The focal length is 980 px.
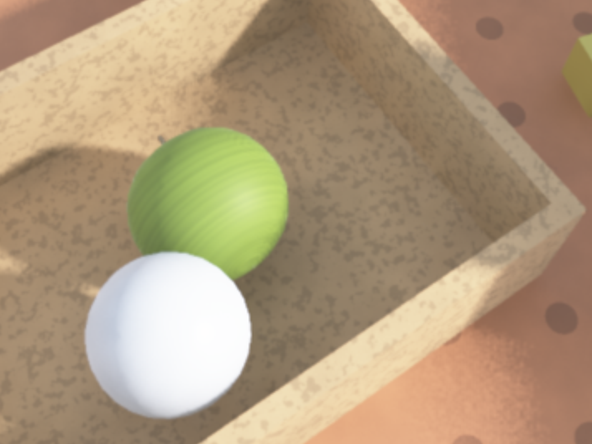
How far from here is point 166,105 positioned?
1.705 ft

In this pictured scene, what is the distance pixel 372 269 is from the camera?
19.15 inches

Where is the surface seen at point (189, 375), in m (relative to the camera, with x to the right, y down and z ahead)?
(-0.040, 0.058, 0.383)

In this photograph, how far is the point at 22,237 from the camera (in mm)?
484

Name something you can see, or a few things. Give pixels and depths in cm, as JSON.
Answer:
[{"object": "ball", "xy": [168, 335], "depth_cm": 37.8}]

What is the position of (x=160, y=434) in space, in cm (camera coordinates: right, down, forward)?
(-6.0, 9.4, 44.8)

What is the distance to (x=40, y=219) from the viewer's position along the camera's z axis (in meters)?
0.489

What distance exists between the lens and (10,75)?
43.9cm

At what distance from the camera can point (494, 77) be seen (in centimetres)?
54.2

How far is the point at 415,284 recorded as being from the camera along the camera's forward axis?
1.589 ft

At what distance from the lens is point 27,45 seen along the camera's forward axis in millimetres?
535
